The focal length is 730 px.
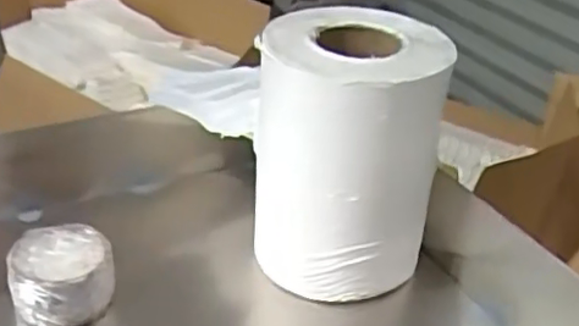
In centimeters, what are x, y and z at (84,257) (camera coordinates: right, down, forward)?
(-17.6, 8.1, 63.0)

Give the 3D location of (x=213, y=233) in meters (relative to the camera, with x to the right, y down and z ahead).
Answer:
(-0.093, 0.086, 0.885)

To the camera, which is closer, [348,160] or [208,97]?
[348,160]

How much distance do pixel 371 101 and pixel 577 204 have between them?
115.3 centimetres

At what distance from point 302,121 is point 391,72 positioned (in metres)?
0.082

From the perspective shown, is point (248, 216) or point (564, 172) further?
point (564, 172)

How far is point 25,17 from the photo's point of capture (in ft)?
6.702

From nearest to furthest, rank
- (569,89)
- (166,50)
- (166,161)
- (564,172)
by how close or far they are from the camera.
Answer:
(166,161) → (564,172) → (569,89) → (166,50)

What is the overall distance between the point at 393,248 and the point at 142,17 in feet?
5.528

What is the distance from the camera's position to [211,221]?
0.879 metres

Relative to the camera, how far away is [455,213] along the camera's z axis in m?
0.712

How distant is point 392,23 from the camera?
66.1 cm

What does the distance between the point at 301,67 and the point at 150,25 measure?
1.715m

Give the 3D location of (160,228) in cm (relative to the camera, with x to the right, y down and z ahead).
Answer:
(-15.1, 7.8, 85.8)

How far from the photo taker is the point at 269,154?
2.142 ft

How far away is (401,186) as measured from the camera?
0.619 metres

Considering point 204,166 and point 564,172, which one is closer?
point 204,166

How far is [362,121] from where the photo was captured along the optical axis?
577 mm

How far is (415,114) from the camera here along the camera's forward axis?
1.887ft

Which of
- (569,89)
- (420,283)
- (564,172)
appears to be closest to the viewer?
(420,283)

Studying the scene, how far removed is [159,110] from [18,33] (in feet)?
4.674

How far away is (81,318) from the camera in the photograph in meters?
0.628

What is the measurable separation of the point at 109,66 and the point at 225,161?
1.137 meters
